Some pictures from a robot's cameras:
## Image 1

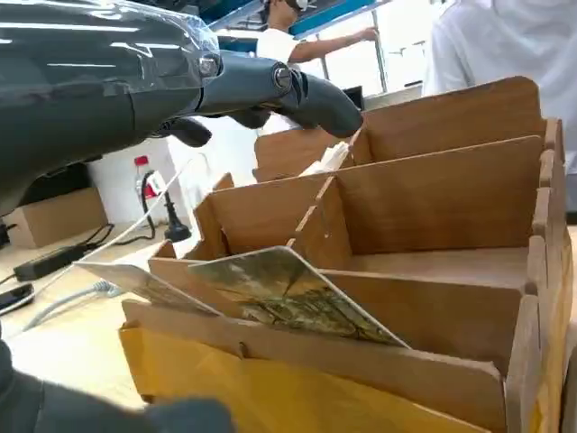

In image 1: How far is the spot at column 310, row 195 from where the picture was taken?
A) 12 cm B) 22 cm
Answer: B
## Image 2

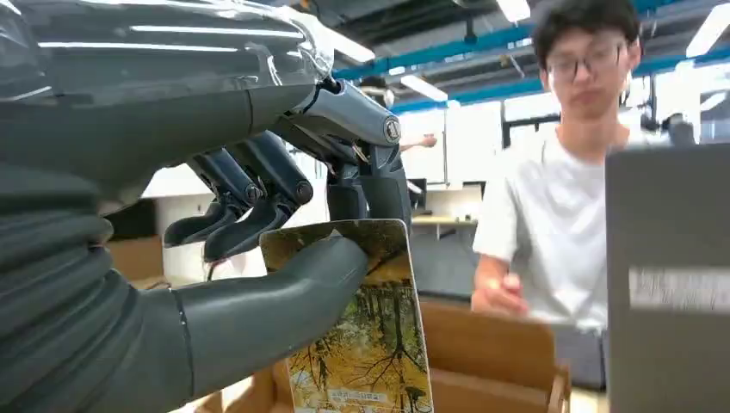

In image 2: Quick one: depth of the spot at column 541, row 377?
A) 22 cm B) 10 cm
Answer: A
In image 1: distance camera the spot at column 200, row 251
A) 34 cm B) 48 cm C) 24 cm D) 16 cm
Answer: C
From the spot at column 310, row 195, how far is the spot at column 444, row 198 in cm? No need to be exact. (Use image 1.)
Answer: 7 cm
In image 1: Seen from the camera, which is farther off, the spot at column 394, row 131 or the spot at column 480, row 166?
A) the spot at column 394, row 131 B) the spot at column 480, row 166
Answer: A
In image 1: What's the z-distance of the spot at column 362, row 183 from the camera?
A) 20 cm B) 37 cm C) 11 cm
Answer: A
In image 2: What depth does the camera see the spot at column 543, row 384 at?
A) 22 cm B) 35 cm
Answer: A
